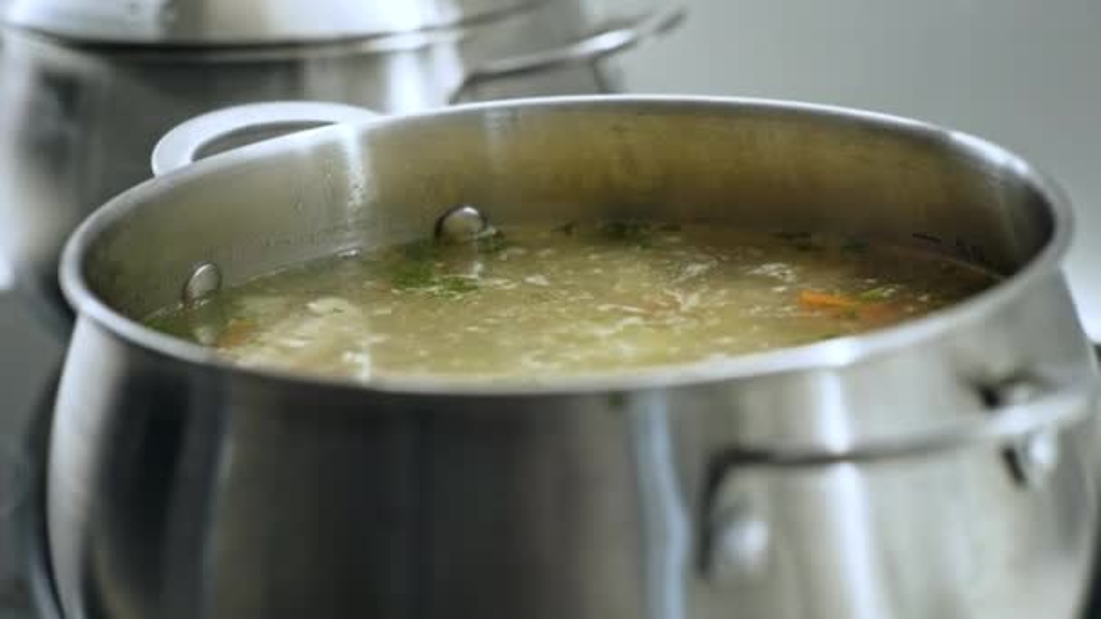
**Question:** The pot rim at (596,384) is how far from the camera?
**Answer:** Approx. 23.0 inches

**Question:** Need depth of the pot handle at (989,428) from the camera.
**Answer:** Approx. 23.4 inches

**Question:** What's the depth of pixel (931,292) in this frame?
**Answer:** Approx. 33.2 inches

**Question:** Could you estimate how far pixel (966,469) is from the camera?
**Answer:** Approx. 24.5 inches

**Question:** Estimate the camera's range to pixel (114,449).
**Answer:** Approx. 25.8 inches

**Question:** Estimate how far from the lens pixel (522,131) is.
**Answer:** Approx. 33.7 inches

